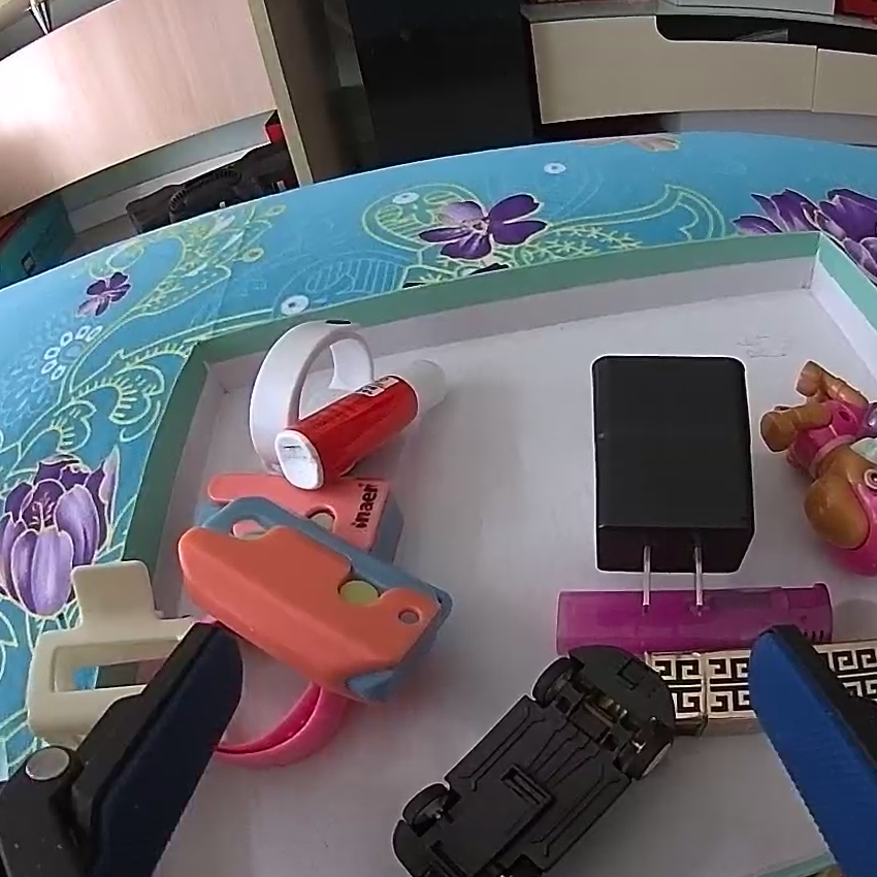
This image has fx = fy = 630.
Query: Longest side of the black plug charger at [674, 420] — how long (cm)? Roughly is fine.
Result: 6 centimetres
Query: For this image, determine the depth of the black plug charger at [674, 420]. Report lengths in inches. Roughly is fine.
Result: 6 inches
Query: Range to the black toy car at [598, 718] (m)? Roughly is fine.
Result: 0.14 metres
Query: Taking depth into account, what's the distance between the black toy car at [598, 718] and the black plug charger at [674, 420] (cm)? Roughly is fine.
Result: 7 centimetres
